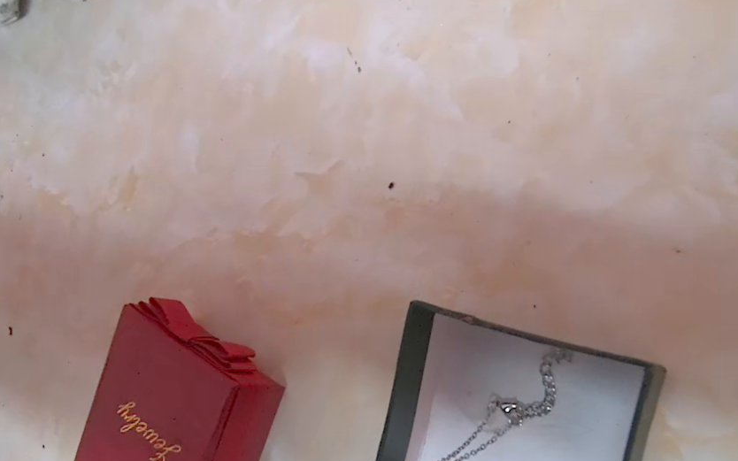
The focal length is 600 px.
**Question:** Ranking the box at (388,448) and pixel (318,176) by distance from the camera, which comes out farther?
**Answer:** Pixel (318,176)

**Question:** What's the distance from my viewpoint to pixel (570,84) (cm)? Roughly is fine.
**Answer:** Approximately 22 centimetres

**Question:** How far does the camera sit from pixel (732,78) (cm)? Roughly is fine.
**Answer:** Approximately 19 centimetres

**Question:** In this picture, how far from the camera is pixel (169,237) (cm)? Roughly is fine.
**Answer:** Approximately 32 centimetres

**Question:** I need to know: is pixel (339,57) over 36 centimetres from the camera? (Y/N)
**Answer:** N

